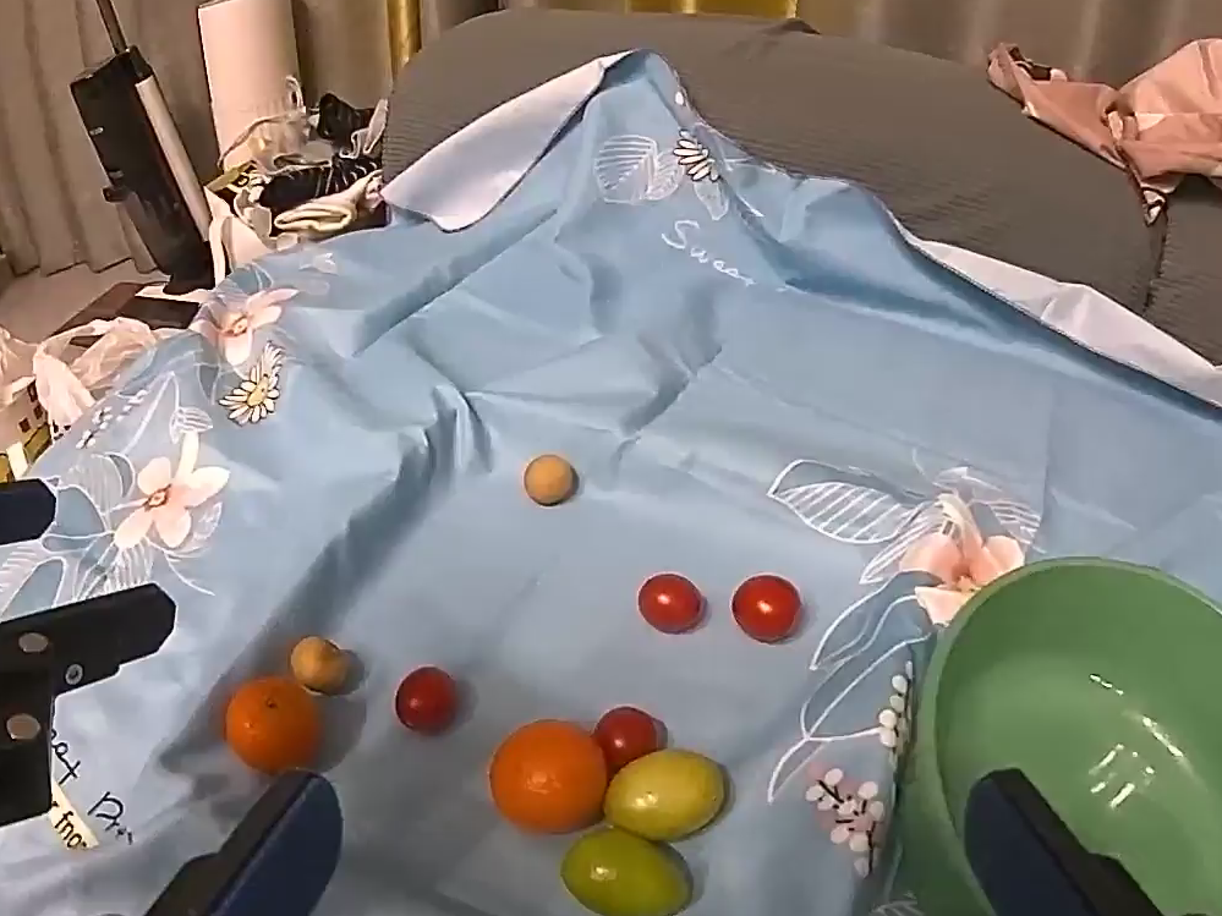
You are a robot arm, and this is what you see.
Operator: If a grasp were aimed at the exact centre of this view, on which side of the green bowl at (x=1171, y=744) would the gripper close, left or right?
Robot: Left
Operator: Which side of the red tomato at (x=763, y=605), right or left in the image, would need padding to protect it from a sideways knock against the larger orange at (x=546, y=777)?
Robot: Left
